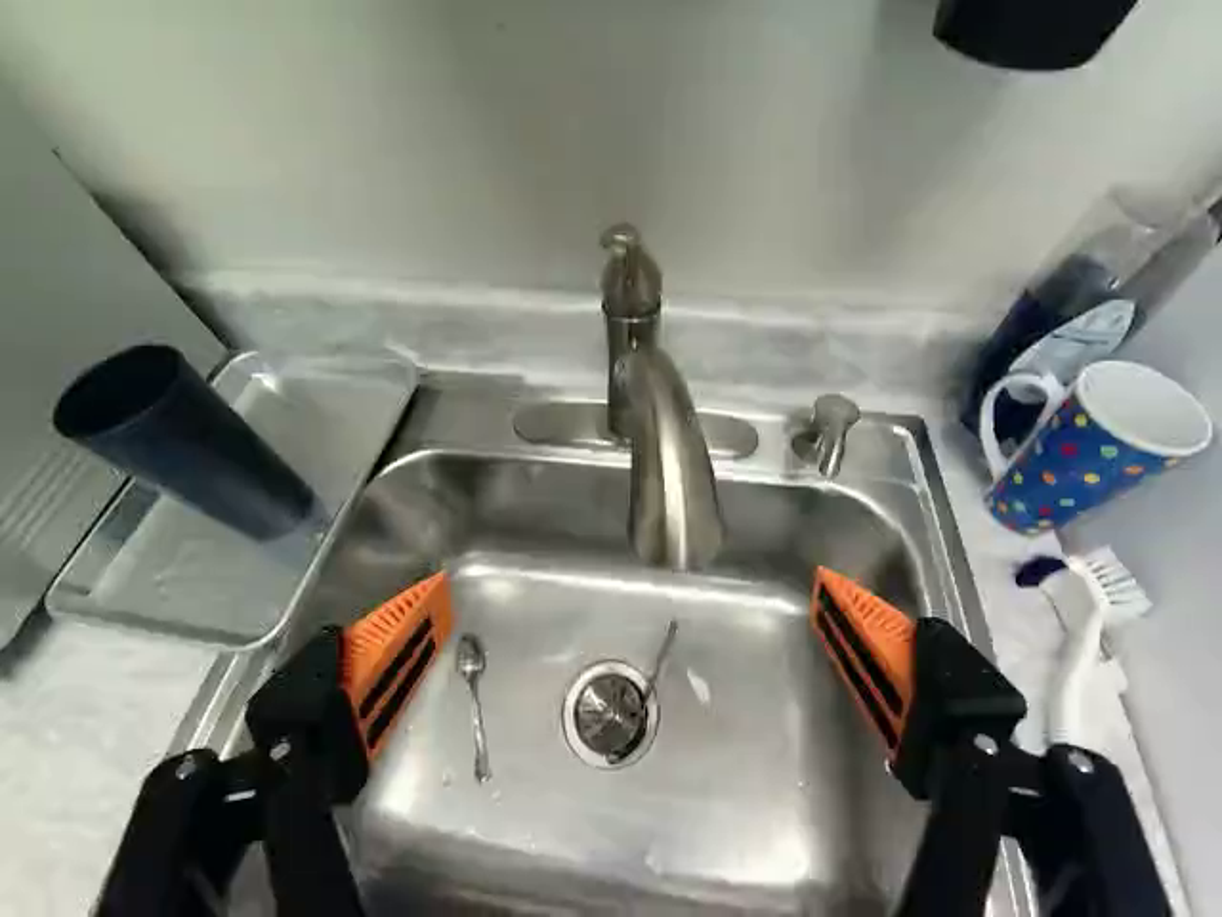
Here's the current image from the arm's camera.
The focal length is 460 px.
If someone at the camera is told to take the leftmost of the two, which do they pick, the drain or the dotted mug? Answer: The drain
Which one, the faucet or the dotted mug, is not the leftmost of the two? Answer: The dotted mug
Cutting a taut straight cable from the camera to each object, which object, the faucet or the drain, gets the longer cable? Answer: The drain
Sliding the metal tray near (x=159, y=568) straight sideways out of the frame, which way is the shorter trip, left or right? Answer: Left
